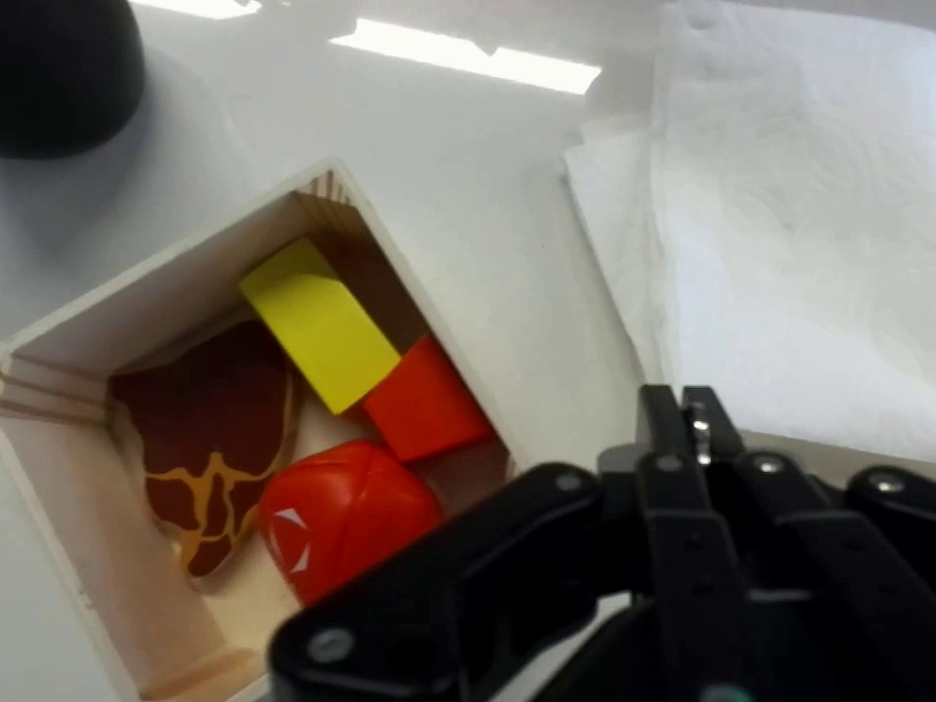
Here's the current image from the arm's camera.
Ranking the paper towel @ (784, 211) and the wooden box by distance from the camera, which comes out farther?
The paper towel.
Next: overall length of the yellow block.
About 5.9 cm.
Judging by the image, how wide do you think the yellow block is?
About 2.9 cm.
Checking: how far is the paper towel @ (784, 211) from the wooden box @ (181, 632)?
About 26.1 cm.
